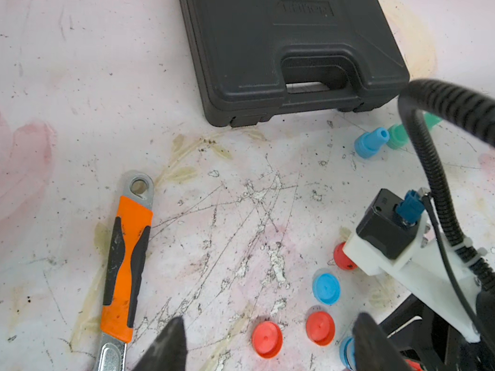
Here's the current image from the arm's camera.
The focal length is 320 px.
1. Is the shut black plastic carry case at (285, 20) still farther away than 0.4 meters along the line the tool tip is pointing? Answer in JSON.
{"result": false}
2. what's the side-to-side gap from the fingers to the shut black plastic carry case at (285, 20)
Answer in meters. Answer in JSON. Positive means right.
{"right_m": 0.015}
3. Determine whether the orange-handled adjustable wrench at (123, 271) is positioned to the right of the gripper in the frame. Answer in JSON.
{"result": false}
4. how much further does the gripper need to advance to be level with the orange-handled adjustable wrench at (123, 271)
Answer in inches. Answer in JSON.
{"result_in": 4.6}
